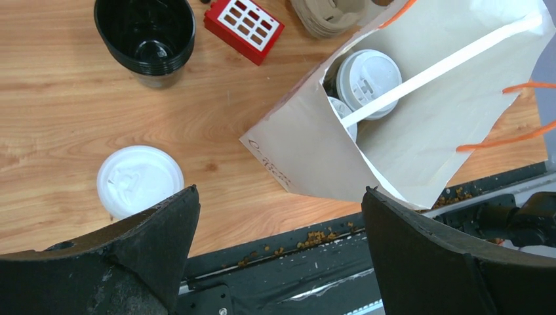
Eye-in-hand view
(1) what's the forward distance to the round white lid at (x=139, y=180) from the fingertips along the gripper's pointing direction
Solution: 10.9 cm.
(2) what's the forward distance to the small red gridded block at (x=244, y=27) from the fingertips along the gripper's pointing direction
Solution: 31.4 cm.
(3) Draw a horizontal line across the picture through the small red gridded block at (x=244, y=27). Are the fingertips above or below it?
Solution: Below.
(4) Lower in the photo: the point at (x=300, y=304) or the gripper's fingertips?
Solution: The point at (x=300, y=304).
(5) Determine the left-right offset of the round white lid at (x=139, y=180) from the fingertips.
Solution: 16.8 cm left.
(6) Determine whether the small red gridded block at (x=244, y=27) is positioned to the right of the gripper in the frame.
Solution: No.
